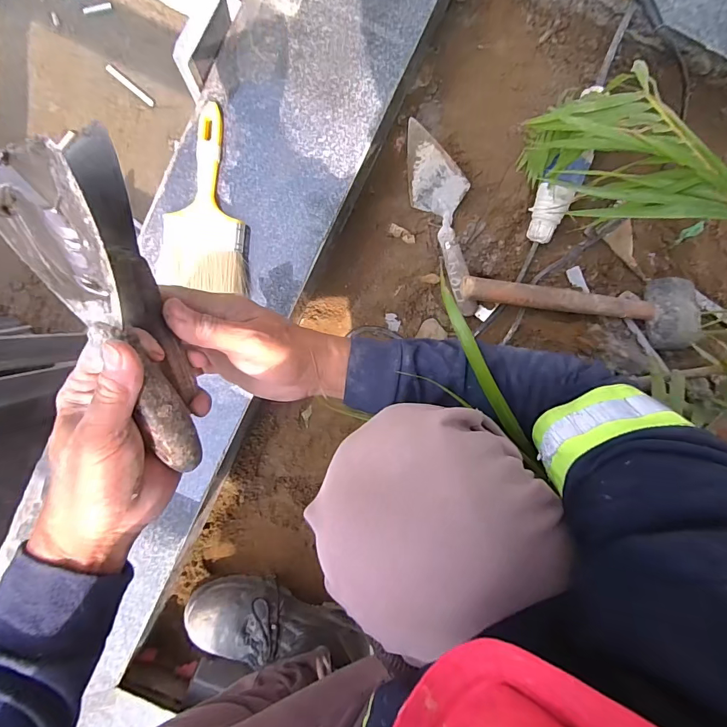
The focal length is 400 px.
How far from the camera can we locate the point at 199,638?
617mm

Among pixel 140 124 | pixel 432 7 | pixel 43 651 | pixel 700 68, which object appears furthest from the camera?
pixel 140 124

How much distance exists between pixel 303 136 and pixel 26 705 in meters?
0.55

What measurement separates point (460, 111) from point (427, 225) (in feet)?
0.58

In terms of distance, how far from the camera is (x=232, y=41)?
479 millimetres

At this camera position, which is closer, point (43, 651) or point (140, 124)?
point (43, 651)

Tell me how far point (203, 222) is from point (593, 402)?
0.45 metres

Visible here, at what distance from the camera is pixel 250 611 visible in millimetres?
627

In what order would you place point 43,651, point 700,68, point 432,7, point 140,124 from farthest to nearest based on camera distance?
point 140,124 → point 700,68 → point 432,7 → point 43,651

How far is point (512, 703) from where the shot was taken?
0.541ft

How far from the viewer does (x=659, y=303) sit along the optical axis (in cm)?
55.8

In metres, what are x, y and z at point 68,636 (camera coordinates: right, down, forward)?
(-0.167, 0.153, 0.237)

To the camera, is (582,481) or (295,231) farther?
(295,231)

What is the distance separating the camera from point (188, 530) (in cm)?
55.3

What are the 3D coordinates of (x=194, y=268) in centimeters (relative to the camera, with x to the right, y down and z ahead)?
(-20.5, -11.7, 48.4)

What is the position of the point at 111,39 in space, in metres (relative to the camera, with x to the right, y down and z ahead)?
(-0.929, -1.199, 1.435)

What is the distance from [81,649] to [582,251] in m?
0.70

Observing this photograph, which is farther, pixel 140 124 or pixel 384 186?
pixel 140 124

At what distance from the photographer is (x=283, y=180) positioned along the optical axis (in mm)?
498

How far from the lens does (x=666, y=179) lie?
1.286 ft

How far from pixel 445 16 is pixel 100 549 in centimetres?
74.8

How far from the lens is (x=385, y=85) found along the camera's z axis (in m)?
0.48

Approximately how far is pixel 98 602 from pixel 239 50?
0.58 meters
